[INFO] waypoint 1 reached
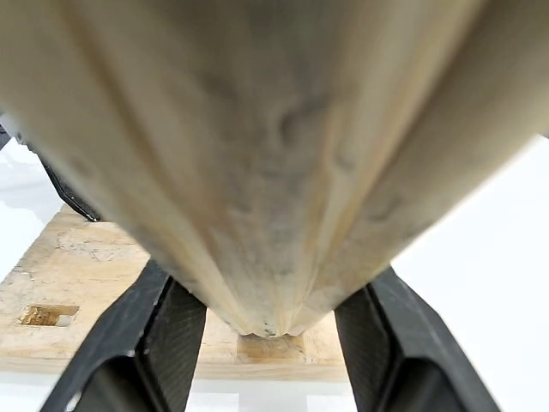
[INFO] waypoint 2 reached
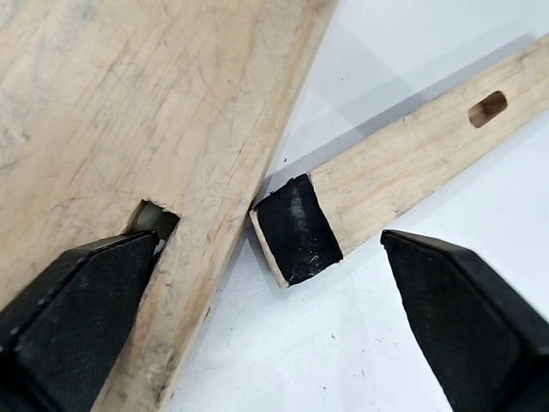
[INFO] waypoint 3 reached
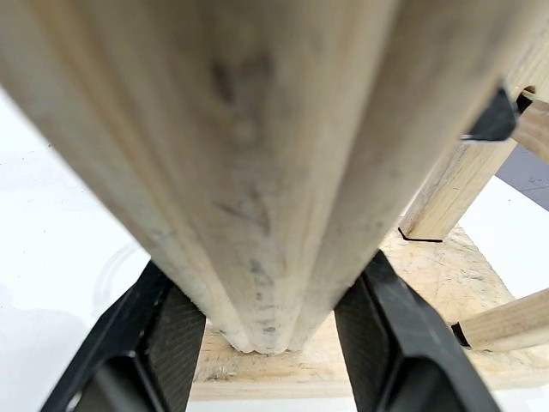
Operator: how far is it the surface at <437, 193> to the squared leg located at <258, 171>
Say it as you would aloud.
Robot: eighteen centimetres
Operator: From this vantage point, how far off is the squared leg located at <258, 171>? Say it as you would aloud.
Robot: four centimetres
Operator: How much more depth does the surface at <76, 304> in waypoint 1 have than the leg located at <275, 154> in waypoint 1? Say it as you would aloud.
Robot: eleven centimetres
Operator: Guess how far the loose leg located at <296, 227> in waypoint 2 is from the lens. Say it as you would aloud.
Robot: ten centimetres
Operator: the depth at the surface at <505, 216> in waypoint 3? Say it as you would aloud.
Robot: twenty-six centimetres
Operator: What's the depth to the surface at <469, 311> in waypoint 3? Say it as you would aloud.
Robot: sixteen centimetres
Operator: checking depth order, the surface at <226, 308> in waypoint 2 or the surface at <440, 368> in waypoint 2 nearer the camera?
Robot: the surface at <440, 368> in waypoint 2
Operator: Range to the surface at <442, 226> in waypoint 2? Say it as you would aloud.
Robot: thirteen centimetres
